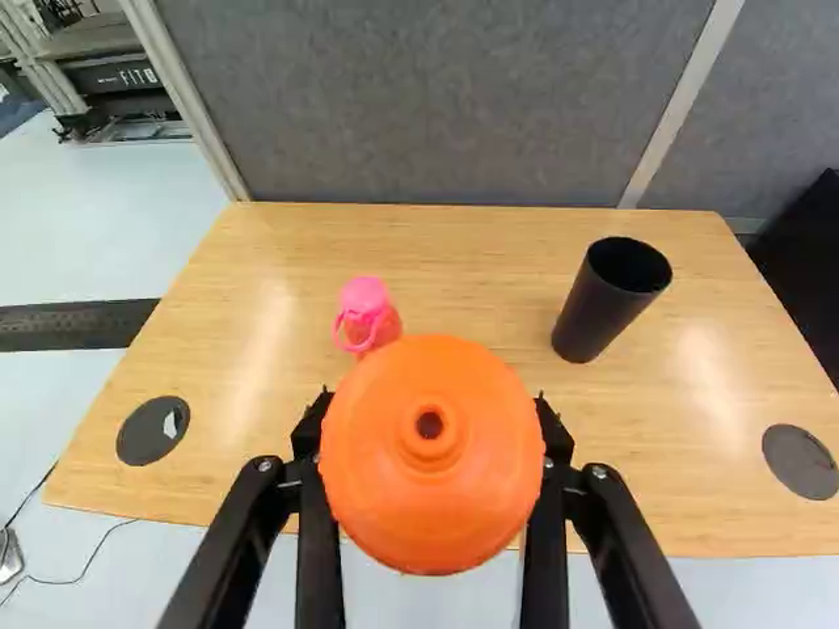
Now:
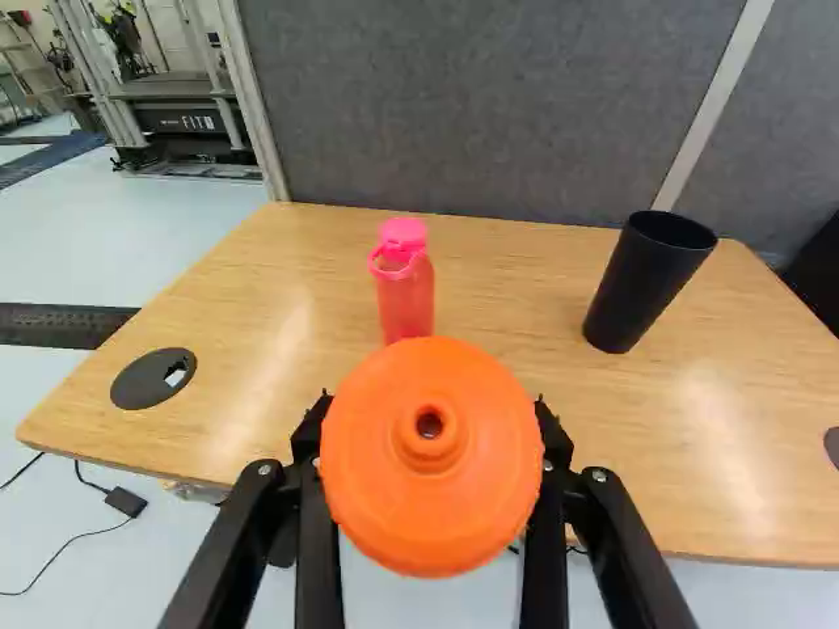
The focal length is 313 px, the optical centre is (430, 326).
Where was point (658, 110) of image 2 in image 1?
[636, 83]
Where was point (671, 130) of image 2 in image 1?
[650, 103]
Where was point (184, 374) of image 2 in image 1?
[180, 423]
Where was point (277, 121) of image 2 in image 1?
[221, 117]
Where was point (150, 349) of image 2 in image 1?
[144, 399]
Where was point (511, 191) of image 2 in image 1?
[484, 176]
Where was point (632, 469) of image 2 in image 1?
hidden
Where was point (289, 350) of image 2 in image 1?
[274, 388]
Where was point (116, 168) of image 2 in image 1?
[61, 140]
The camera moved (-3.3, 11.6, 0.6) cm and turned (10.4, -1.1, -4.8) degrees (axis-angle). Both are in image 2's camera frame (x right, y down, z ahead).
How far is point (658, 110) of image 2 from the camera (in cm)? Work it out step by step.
In image 1: (636, 83)
Lens distortion: small
With the camera's turn undone = (636, 83) rotated by (-10.4, 1.1, 4.8) degrees = (638, 177)
Shift in y = 177 − 110 = 67 px
Pixels from centre = 177 − 326 = -149 px
Depth = (focal length × move down − pixels from centre × move ahead) / shift = (313 × 11.6 − (-149) × 0.6) / 67 = (3630.8 − (-89.4)) / 67 = 3720.2 / 67 = 55.5 cm
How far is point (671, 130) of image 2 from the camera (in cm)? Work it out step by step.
In image 1: (650, 103)
Lens distortion: small
With the camera's turn undone = (650, 103) rotated by (-10.4, 1.1, 4.8) degrees = (651, 194)
Shift in y = 194 − 130 = 64 px
Pixels from centre = 194 − 326 = -132 px
Depth = (focal length × move down − pixels from centre × move ahead) / shift = (313 × 11.6 − (-132) × 0.6) / 64 = (3630.8 − (-79.2)) / 64 = 3710 / 64 = 58.0 cm
